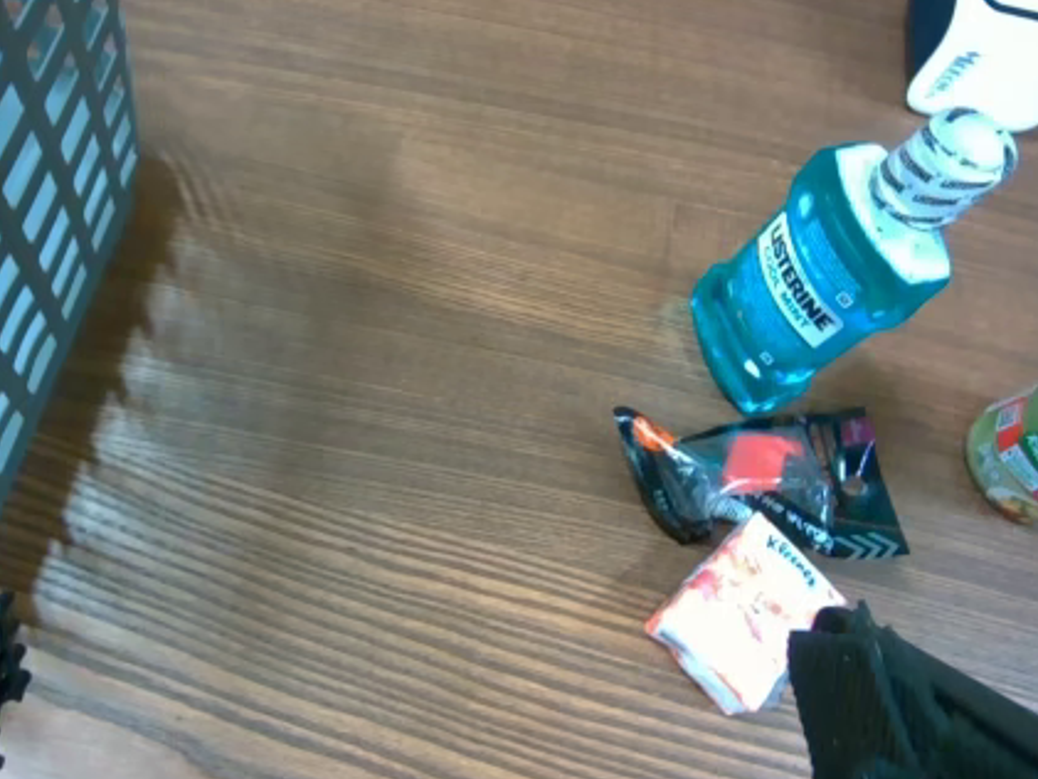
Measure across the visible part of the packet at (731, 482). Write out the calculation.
Physical size ≈ 12.4 cm
Endpoints: (636, 482), (883, 484)
Apparent size = √((883 − 636)² + (484 − 482)²) = 247 px
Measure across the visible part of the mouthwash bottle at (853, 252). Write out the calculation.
Physical size ≈ 6.7 cm
Endpoints: (791, 190), (913, 312)
Apparent size = √((913 − 791)² + (312 − 190)²) = 173 px
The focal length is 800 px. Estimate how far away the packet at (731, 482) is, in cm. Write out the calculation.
Distance = focal length × physical size ÷ apparent size = 800 × 12.4 ÷ 247 = 40.2 cm
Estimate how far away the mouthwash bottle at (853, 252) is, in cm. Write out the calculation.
Distance = focal length × physical size ÷ apparent size = 800 × 6.7 ÷ 173 = 31.0 cm
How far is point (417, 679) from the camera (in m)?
0.352
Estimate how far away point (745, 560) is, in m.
0.353
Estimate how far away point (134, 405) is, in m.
0.390
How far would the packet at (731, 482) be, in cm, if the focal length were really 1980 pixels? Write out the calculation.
Distance = focal length × physical size ÷ apparent size = 1980 × 12.4 ÷ 247 = 99.4 cm
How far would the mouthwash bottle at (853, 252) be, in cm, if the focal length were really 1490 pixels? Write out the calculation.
Distance = focal length × physical size ÷ apparent size = 1490 × 6.7 ÷ 173 = 57.7 cm
